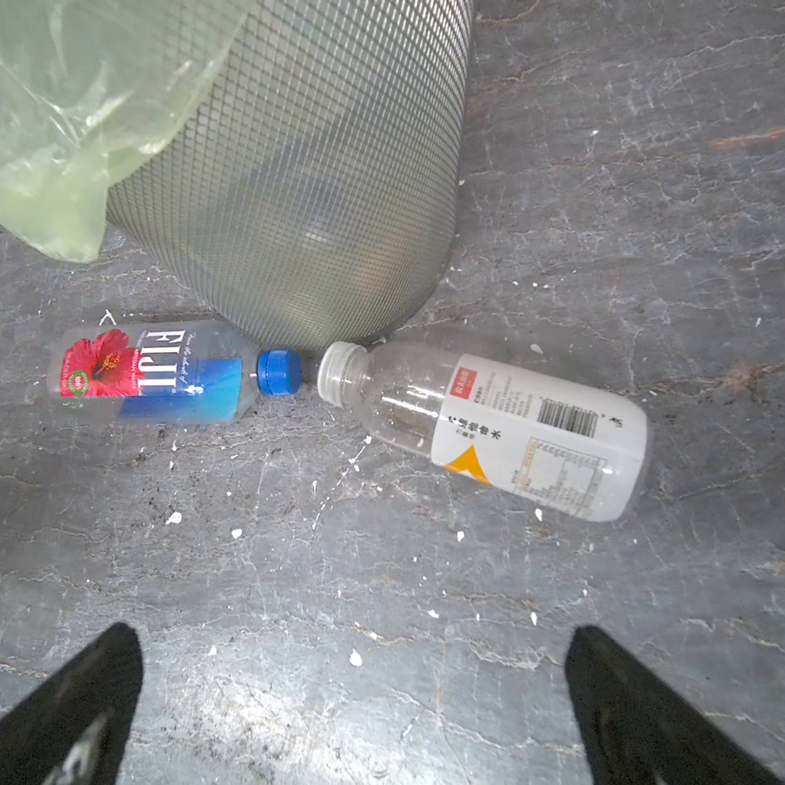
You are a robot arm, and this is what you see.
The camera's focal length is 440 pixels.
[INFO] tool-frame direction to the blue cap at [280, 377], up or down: Down.
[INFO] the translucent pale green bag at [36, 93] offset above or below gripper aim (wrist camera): Up 10.2 cm.
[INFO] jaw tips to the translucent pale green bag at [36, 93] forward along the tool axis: 6.9 cm.
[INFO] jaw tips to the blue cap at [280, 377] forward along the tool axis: 20.3 cm.
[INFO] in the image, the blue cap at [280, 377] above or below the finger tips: Above.
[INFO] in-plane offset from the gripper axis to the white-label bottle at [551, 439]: Right 9.5 cm, then down 3.2 cm.
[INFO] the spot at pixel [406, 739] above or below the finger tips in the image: Below.
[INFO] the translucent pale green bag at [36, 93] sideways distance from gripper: Left 8.4 cm.
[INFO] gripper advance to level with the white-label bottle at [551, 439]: 12.9 cm.
